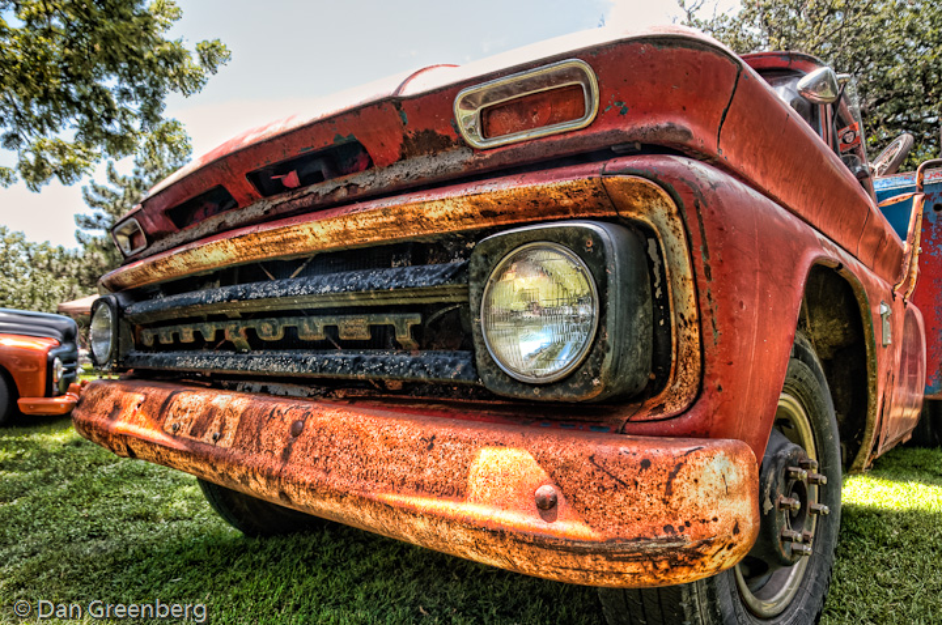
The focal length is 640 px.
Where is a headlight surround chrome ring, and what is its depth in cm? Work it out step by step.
Position in the image: (539, 313)
Edges: (533, 383), (547, 241)
Size in pixels = √((547 − 533)² + (383 − 241)²) = 143 px
True size ≈ 19.9 cm
Distance from the camera = focal length × true size ÷ size in pixels = 640 × 19.9 ÷ 143 = 89.1 cm
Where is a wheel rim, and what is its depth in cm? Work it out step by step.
Position in the image: (752, 570)
Edges: (766, 617), (800, 403)
Size in pixels = √((800 − 766)² + (617 − 403)²) = 217 px
True size ≈ 41.8 cm
Distance from the camera = focal length × true size ÷ size in pixels = 640 × 41.8 ÷ 217 = 123.3 cm
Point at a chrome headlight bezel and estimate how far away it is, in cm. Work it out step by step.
Position in the image: (612, 320)
Edges: (550, 224), (606, 398)
Size in pixels = √((606 − 550)² + (398 − 224)²) = 183 px
True size ≈ 24.0 cm
Distance from the camera = focal length × true size ÷ size in pixels = 640 × 24.0 ÷ 183 = 83.9 cm
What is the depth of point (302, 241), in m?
1.177
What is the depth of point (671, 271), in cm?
85.4
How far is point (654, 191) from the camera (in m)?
0.845
